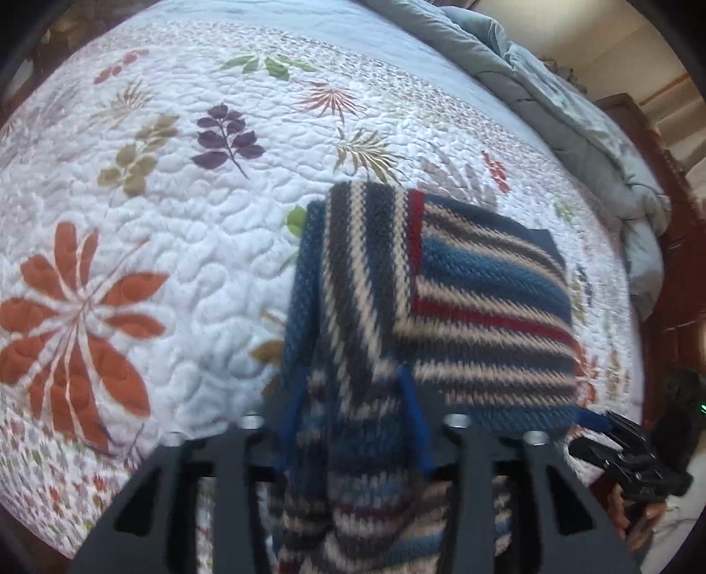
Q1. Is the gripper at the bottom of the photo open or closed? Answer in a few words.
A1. Open, with its fingers apart

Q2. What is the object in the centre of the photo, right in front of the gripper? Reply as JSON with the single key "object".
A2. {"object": "striped knit fabric item"}

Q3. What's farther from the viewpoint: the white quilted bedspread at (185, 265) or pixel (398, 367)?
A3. white quilted bedspread at (185, 265)

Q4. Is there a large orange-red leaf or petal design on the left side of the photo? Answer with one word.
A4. Yes

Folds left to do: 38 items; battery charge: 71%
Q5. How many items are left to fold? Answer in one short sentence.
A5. There are 38 items left to fold.

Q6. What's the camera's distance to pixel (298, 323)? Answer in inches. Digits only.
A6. 6.0

